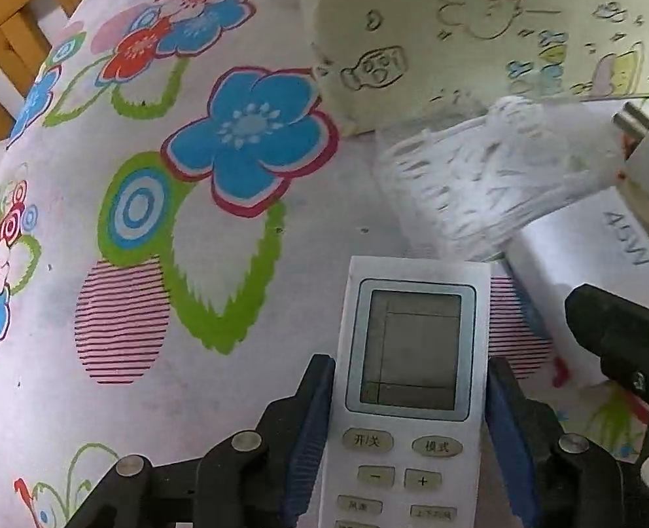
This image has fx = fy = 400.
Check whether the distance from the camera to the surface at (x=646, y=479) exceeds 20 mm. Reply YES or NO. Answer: YES
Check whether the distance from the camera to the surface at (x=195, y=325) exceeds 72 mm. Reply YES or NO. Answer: YES
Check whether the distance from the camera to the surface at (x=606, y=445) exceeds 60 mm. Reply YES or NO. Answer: YES
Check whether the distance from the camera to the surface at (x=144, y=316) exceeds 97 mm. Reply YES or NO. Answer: YES
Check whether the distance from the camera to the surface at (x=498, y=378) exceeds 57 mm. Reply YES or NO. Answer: YES
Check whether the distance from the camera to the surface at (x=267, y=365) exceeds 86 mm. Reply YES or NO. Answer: YES
